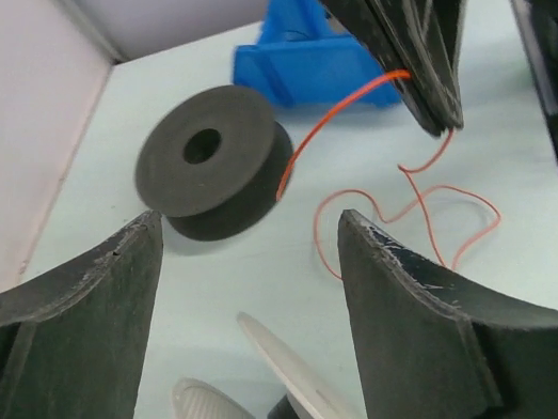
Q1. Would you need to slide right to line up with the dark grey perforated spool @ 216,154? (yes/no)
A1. no

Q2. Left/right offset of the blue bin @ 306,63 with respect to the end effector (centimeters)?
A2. 6.5 centimeters right

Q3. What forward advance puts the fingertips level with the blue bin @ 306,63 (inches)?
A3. 14.5 inches

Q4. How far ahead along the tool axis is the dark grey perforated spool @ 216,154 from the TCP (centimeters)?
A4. 28.4 centimeters

